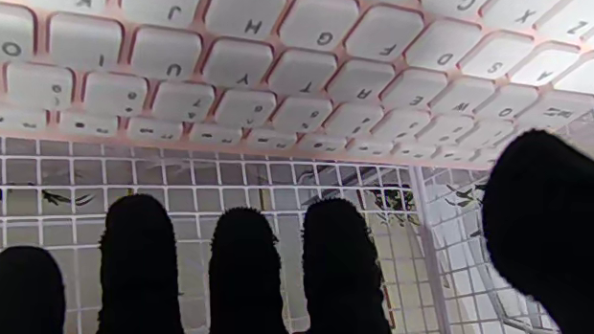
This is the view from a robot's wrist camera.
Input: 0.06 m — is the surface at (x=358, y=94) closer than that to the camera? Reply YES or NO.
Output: NO
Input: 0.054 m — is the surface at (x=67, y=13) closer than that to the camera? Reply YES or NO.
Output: NO
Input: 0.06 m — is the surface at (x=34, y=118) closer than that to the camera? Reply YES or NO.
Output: NO
